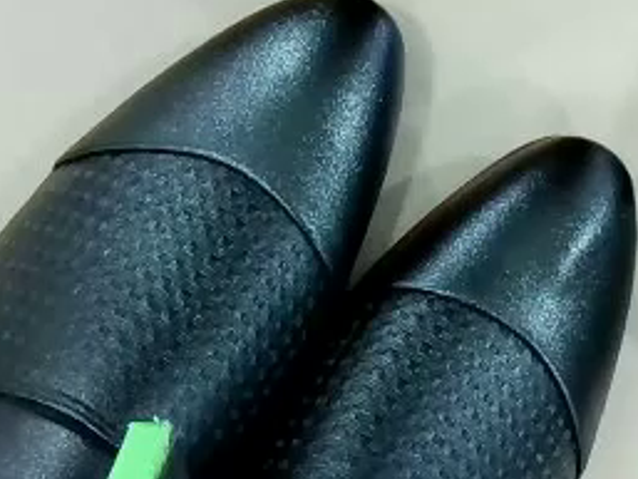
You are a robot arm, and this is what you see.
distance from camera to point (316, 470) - 18.5 cm
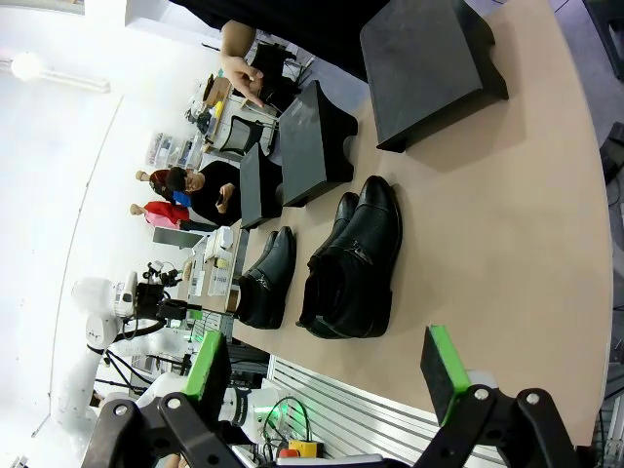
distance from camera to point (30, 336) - 339.5 cm
